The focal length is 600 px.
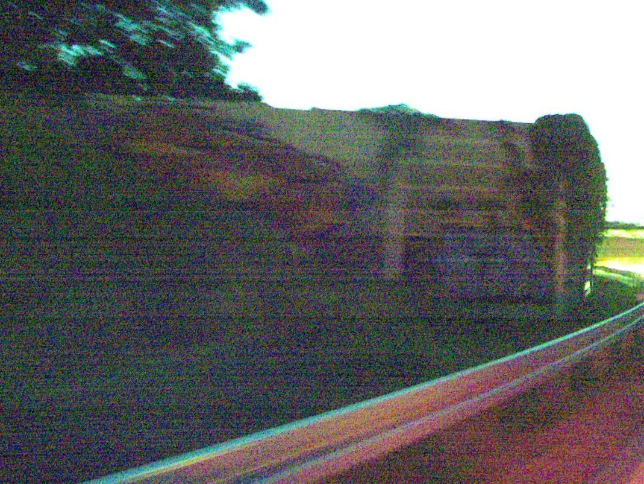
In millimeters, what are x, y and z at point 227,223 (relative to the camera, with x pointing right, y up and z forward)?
(-1678, 317, 10470)

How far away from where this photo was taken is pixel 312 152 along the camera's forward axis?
12.3 m

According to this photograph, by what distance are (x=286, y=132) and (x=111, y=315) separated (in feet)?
24.2

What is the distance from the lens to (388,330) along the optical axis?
8257 mm

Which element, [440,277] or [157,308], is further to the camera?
[440,277]

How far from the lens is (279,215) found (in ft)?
39.7

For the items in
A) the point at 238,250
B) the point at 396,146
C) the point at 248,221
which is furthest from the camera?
the point at 396,146

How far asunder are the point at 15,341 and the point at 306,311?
10.3ft

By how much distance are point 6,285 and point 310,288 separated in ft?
10.8

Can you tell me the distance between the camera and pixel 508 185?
13.5 meters

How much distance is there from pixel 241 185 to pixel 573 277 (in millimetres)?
7839

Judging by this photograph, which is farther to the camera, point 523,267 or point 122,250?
point 523,267

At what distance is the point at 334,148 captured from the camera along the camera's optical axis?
1241 centimetres

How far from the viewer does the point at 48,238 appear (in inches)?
257

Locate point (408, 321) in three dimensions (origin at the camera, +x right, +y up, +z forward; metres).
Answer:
(1.18, -1.06, 8.42)

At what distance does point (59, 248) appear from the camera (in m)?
6.58

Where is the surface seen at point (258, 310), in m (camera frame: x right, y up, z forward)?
(-0.75, -0.77, 6.96)

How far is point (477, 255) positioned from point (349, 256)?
9.60 ft

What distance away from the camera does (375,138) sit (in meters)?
12.7

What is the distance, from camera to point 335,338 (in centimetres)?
718

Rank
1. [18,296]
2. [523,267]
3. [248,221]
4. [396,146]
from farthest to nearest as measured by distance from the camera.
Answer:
[523,267] > [396,146] > [248,221] > [18,296]

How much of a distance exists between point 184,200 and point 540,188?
8237 mm

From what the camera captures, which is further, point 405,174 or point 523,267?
point 523,267
